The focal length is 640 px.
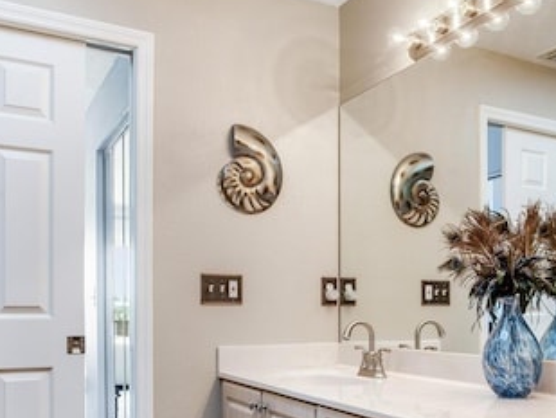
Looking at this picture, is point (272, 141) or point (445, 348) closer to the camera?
point (445, 348)

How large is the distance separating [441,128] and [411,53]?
0.34 metres

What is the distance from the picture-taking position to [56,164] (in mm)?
2558

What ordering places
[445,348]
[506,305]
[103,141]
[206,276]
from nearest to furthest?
[506,305] < [445,348] < [206,276] < [103,141]

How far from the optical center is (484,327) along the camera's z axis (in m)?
2.08

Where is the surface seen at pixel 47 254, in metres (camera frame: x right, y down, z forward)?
(-0.84, 0.18, 2.50)

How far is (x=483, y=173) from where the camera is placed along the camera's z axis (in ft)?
7.01

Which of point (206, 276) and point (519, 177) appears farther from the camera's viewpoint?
point (206, 276)

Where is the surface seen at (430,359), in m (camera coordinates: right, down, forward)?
(0.57, 0.56, 2.30)

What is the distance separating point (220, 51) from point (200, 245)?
2.67ft

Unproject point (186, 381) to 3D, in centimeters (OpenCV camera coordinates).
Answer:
(-36, 69, 258)

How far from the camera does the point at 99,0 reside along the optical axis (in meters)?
2.65

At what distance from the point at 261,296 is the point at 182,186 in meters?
0.55

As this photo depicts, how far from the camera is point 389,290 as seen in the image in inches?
102

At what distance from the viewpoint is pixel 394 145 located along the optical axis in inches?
104

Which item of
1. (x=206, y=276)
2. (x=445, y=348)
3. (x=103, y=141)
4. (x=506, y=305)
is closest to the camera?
(x=506, y=305)

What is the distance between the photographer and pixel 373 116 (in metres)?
2.77

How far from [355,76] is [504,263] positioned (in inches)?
53.1

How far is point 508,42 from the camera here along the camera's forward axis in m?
2.10

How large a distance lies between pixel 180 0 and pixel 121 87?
94cm

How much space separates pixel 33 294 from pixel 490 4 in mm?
1904

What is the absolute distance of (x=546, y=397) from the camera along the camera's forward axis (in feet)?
5.68
